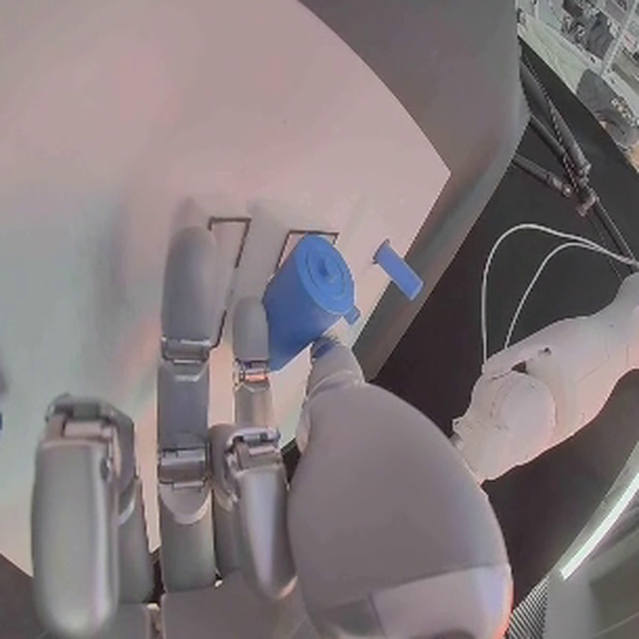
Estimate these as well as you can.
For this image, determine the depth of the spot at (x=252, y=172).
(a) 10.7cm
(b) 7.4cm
(a)
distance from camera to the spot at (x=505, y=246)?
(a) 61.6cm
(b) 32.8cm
(a)
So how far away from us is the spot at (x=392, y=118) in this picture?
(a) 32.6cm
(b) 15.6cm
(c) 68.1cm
(b)
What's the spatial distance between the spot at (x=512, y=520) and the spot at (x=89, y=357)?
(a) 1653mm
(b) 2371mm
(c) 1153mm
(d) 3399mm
(c)
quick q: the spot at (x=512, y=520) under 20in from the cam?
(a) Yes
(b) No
(b)
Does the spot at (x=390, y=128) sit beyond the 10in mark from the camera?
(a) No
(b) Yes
(a)
